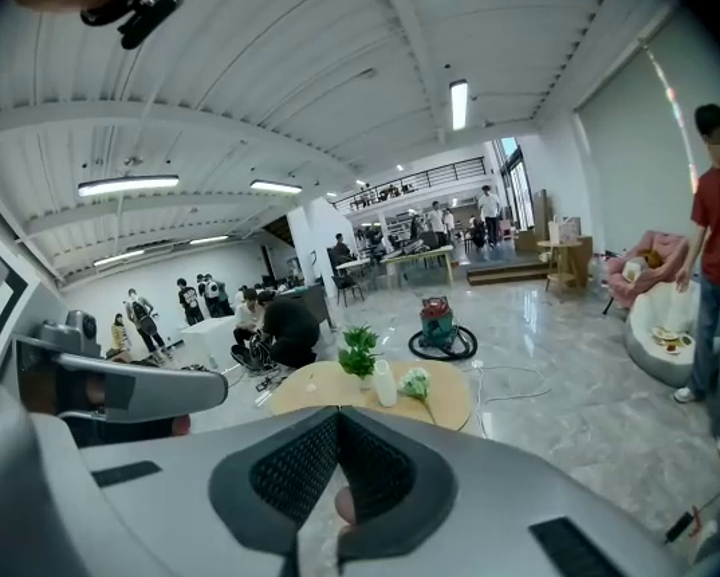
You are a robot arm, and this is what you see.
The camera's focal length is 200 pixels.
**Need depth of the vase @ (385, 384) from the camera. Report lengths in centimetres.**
Roughly 74.3 centimetres from the viewpoint.

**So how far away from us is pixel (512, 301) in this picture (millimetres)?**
About 2449 millimetres.

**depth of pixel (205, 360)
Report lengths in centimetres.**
Roughly 264.4 centimetres.

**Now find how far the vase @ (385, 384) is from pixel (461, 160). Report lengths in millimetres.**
I'd say 8019 millimetres.

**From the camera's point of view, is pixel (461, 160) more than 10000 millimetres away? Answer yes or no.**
no

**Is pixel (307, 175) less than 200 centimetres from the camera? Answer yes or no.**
no

